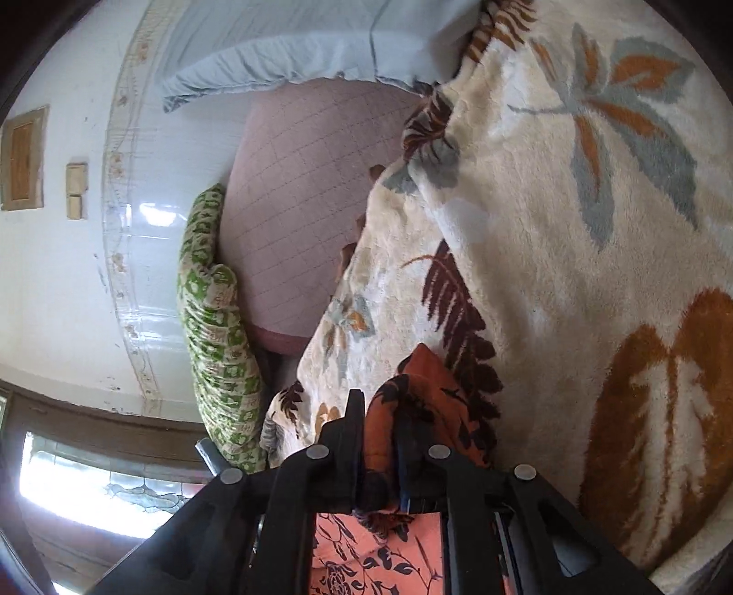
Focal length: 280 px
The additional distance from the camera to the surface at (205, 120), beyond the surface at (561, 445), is 31.3 cm.
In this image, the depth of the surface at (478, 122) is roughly 16.9 cm.
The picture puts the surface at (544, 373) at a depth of 13.0 cm.
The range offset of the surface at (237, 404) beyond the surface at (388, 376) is 24.1 cm.
